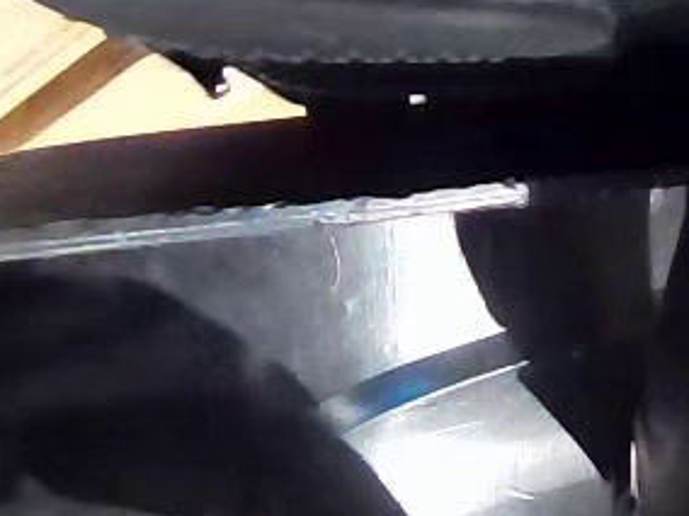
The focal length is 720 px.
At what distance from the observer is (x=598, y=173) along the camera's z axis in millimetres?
77

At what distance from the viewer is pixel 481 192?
81mm

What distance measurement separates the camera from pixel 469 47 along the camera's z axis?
6.3cm

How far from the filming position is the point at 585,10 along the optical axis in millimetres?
52

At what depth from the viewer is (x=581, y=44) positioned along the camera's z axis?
60 millimetres

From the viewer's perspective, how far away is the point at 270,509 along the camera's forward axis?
0.180 m

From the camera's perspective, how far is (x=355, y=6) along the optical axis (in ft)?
0.187

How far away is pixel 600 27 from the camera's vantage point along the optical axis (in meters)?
0.056

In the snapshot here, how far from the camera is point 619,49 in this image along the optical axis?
6.2 centimetres
